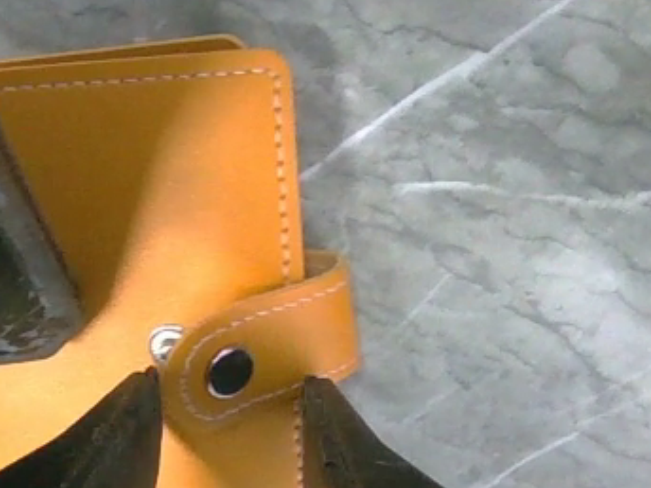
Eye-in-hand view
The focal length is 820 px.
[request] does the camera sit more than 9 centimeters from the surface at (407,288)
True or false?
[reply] True.
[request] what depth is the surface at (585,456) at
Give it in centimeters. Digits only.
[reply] 17.2
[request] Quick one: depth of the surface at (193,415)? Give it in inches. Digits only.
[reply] 5.7
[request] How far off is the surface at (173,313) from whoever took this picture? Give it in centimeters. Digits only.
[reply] 14.7
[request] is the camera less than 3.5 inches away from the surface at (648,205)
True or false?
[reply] False.
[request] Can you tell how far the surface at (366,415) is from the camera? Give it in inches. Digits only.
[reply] 6.7
